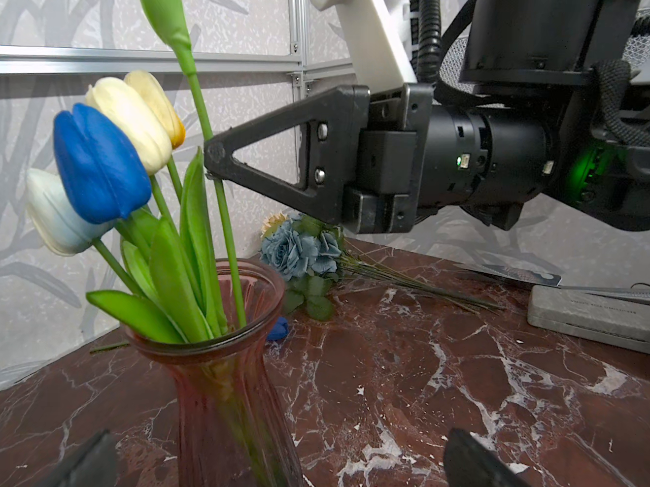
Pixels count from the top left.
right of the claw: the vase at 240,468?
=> no
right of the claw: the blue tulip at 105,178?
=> no
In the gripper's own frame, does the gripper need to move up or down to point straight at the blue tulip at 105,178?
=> up
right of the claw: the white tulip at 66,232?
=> no
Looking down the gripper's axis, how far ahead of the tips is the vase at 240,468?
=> around 0.076 metres
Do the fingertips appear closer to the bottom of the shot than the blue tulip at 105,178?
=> yes
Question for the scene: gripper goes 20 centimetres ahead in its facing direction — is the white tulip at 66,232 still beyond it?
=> no
